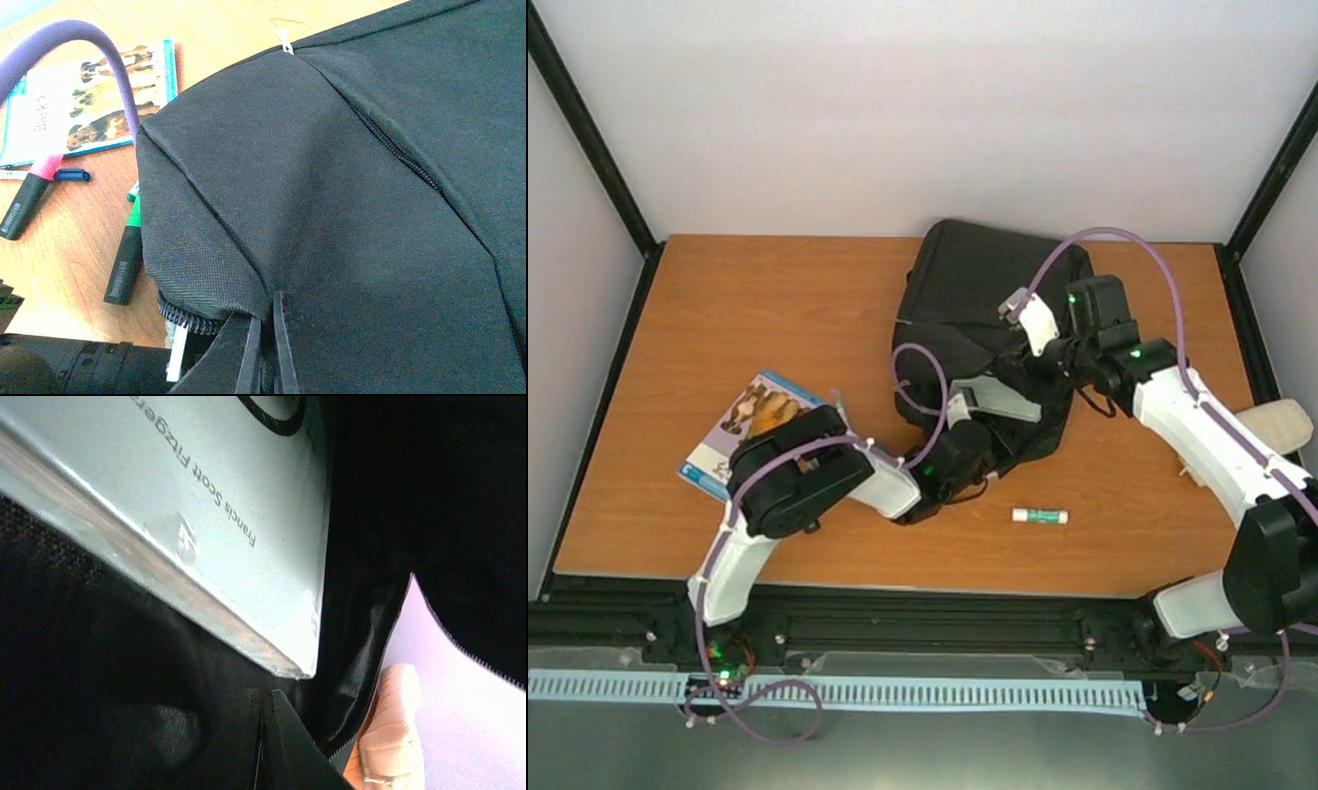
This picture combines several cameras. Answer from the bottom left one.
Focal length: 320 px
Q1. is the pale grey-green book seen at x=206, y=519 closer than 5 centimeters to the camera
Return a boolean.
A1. false

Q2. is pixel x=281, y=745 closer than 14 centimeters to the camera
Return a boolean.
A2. true

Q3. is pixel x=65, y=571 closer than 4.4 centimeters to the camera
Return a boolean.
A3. false

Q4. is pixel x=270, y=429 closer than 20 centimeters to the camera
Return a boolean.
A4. true

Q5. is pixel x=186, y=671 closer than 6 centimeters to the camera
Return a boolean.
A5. false

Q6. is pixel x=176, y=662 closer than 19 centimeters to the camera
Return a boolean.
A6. true

